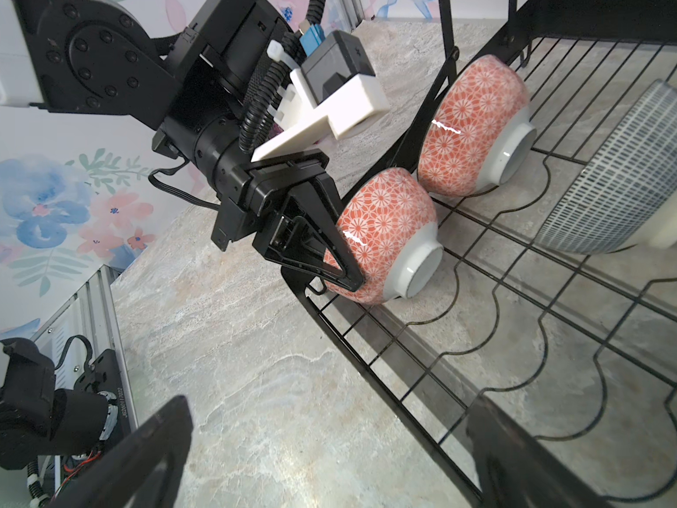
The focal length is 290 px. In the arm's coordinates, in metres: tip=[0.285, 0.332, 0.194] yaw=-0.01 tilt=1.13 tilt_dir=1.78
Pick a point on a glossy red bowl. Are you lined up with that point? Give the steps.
Glossy red bowl: at (385, 236)
Where the gripper would land if it went straight down: (427, 448)
Error right in the picture: about 0.008 m (measured parallel to the ground, though from here the point appears left of the landing spot)
Error up in the picture: about 0.114 m
Picture right, in the arm's axes = (cos(yaw), sin(yaw)) = (cos(-0.01), sin(-0.01)) = (1.000, -0.010)
Picture up, in the arm's axes = (-sin(yaw), cos(yaw)) = (0.010, 1.000)
Move = error right * picture right + error up * picture up = 0.008 * (1.000, -0.010) + 0.114 * (0.010, 1.000) = (0.009, 0.114) m
Target = tip + move = (0.285, 0.332) + (0.009, 0.114) = (0.294, 0.446) m
Distance to move = sqrt(0.009^2 + 0.114^2) = 0.114 m
Lined up (within 0.02 m)? 0.114 >= 0.02, so no
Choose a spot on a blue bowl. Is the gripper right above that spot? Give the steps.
Blue bowl: at (628, 173)
Where the gripper would land if it went straight down: (427, 448)
Error right in the picture: about 0.149 m
Error up in the picture: about 0.116 m
Picture right, in the arm's axes = (cos(yaw), sin(yaw)) = (cos(-0.01), sin(-0.01)) = (1.000, -0.010)
Picture up, in the arm's axes = (-sin(yaw), cos(yaw)) = (0.010, 1.000)
Move = error right * picture right + error up * picture up = 0.149 * (1.000, -0.010) + 0.116 * (0.010, 1.000) = (0.150, 0.115) m
Target = tip + move = (0.285, 0.332) + (0.150, 0.115) = (0.435, 0.447) m
Distance to move = sqrt(0.150^2 + 0.115^2) = 0.189 m
Lined up (within 0.02 m)? 0.189 >= 0.02, so no
